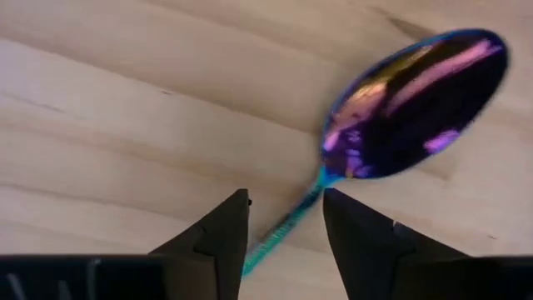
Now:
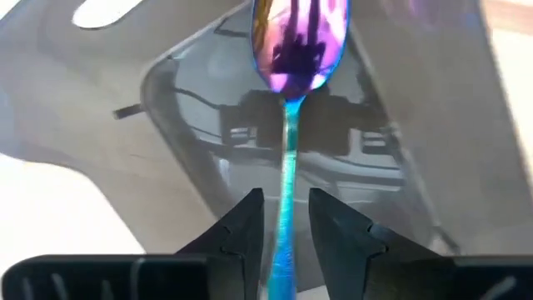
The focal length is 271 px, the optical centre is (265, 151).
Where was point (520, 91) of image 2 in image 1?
out of view
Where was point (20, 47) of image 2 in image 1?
out of view
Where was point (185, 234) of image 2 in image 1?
out of view
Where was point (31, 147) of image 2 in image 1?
out of view
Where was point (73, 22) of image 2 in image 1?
out of view
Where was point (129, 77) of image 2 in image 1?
out of view
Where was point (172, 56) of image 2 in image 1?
out of view
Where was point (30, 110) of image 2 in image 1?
out of view
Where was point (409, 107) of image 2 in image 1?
out of view
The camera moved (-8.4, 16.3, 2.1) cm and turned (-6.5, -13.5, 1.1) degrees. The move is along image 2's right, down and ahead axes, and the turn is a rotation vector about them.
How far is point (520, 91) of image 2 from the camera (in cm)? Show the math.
Same point in image 1: out of view, so can't triangulate
Depth ~ 14.0 cm
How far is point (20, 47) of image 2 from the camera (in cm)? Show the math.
Same point in image 1: out of view, so can't triangulate
Depth ~ 17.1 cm
